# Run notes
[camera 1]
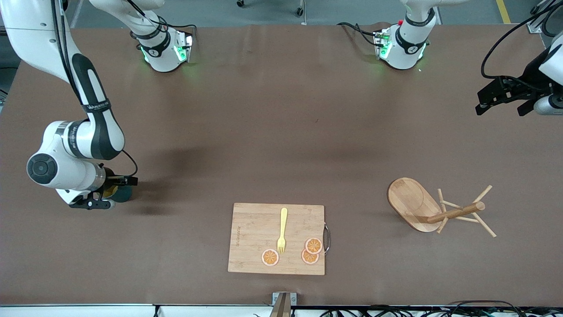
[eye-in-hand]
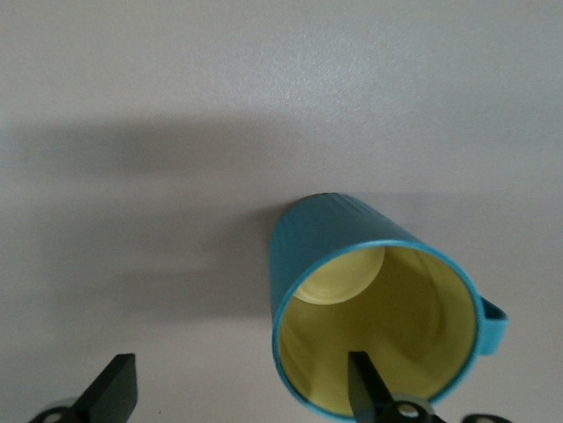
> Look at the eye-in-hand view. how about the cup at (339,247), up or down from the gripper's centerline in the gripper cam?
up
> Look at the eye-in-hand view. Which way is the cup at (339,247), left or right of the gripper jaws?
right
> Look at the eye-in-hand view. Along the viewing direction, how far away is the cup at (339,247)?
0.135m
